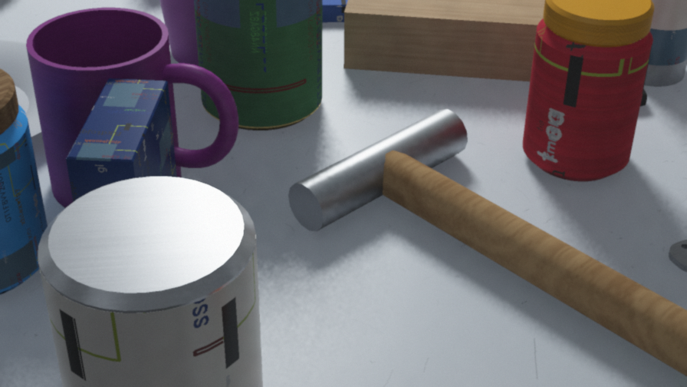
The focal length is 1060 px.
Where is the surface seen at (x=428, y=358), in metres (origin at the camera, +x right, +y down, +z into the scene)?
(0.038, 0.073, 0.470)

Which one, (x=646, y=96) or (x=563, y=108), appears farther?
(x=646, y=96)

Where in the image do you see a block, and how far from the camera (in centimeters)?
(443, 37), 66.9 centimeters

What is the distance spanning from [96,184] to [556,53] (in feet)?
0.800

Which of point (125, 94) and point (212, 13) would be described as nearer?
point (125, 94)

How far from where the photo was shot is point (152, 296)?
0.336 m

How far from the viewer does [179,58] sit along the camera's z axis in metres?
0.691

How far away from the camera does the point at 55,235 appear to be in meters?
0.360

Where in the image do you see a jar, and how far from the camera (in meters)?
(586, 86), 0.546 meters

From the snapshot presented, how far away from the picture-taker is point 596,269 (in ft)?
1.582

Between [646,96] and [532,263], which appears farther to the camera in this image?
[646,96]

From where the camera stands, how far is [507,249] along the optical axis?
50.5 cm

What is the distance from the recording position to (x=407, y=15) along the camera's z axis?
665 millimetres

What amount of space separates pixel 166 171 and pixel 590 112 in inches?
8.71

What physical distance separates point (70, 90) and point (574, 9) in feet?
0.836

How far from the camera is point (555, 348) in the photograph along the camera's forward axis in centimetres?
47.6

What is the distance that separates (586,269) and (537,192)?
10.1 cm

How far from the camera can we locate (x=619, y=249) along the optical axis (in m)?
0.537

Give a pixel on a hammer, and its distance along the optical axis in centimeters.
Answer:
[489, 232], 51.3 centimeters

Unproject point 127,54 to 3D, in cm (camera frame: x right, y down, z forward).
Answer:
(-11.7, -7.5, 57.3)
